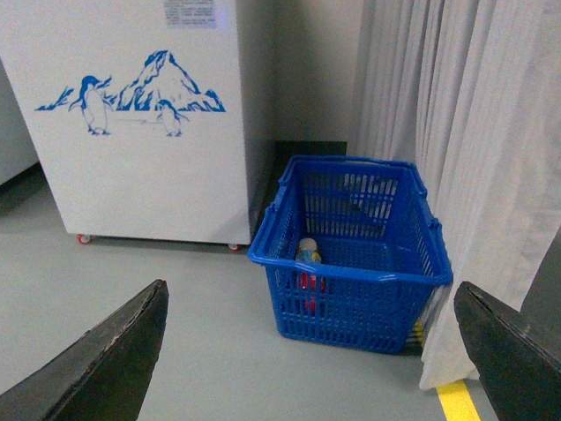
**Question:** Let me know the depth of the spot at (468, 176).
a. 0.87 m
b. 0.50 m
**Answer:** b.

**Question:** Which is closer to the camera if you compare the spot at (417, 118) and the spot at (503, 26)?
a. the spot at (503, 26)
b. the spot at (417, 118)
**Answer:** a.

**Question:** Which object lies further away from the lens, the spot at (482, 235) or the spot at (370, 64)?
a. the spot at (482, 235)
b. the spot at (370, 64)
**Answer:** b.

**Question:** Calculate the distance from the spot at (482, 235) to the spot at (528, 170).
a. 0.17 m
b. 0.10 m
**Answer:** b.

**Question:** Is the spot at (515, 191) out past 0.2 m from the camera?
a. Yes
b. No
**Answer:** a.

**Question:** If I'm looking through this camera, how far away is the spot at (528, 170)?
a. 0.41 m
b. 0.27 m
**Answer:** a.

